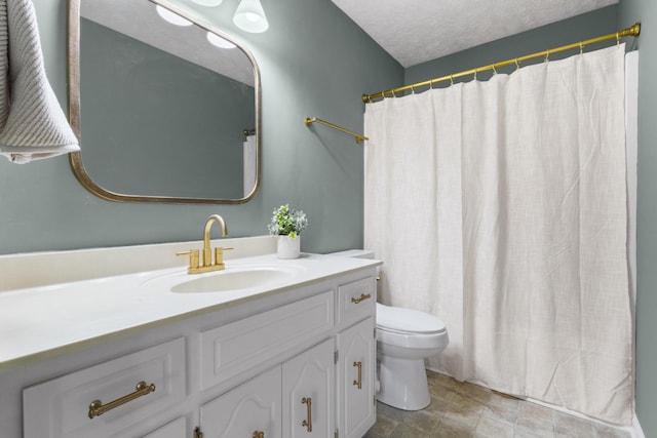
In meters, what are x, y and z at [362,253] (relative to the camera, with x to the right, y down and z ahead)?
(0.23, 0.23, 2.06)

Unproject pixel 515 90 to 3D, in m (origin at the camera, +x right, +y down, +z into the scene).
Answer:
(1.12, -0.77, 1.83)

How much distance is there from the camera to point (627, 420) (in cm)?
153

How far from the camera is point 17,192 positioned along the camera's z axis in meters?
0.88

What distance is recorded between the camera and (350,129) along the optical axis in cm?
225

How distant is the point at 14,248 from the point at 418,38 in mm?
2628

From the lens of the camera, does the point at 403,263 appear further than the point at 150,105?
Yes

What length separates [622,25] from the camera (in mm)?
1811

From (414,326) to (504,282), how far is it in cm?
68

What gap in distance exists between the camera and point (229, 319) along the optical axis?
0.78 meters

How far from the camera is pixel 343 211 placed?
2162 mm

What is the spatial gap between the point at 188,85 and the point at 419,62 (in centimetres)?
218

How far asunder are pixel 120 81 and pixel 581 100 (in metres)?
2.17

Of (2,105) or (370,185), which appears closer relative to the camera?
(2,105)

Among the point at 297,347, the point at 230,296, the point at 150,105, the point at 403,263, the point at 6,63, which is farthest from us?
the point at 403,263

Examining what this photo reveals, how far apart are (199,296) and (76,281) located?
0.46 meters

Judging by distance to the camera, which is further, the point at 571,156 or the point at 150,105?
the point at 571,156

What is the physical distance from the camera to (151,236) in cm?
117

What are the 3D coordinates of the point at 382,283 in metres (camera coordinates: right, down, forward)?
(0.41, 0.49, 2.31)

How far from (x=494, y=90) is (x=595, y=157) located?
66 centimetres

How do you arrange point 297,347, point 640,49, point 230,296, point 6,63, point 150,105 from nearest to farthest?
point 6,63 < point 230,296 < point 297,347 < point 150,105 < point 640,49

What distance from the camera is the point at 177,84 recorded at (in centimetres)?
125

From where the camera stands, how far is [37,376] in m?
0.50
